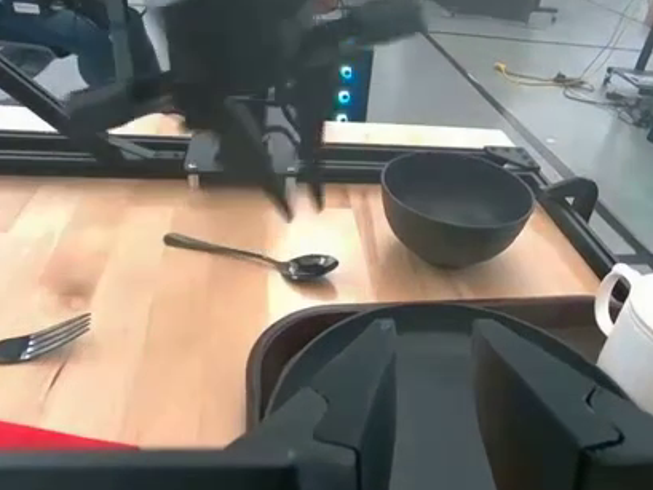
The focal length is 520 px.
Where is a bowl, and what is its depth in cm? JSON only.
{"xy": [459, 205], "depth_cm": 56.3}
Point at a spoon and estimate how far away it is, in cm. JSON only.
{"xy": [310, 267], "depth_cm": 46.6}
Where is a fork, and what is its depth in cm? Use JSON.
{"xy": [15, 350], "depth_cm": 36.0}
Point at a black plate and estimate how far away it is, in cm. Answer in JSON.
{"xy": [433, 324], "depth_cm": 42.2}
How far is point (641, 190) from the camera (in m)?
2.650
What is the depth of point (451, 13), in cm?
473.8
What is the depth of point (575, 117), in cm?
340.1
